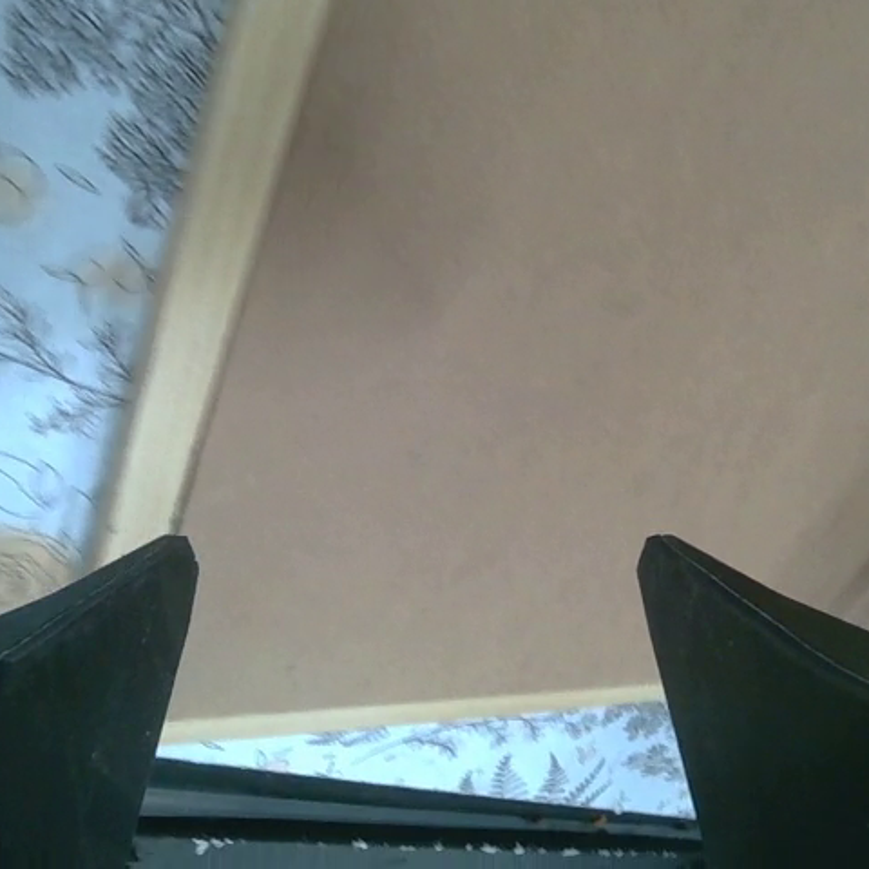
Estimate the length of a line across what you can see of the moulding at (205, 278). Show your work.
True size ≈ 1.7 cm
Edges: (166, 267), (245, 290)
Apparent size = √((245 − 166)² + (290 − 267)²) = 82 px
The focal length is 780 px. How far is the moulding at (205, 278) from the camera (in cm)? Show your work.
Distance = focal length × true size / apparent size = 780 × 1.7 / 82 = 16.2 cm
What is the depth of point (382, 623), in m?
0.249
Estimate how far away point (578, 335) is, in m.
0.222
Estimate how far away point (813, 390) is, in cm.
28.1
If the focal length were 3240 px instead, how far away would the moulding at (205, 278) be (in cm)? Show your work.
Distance = focal length × true size / apparent size = 3240 × 1.7 / 82 = 67.2 cm
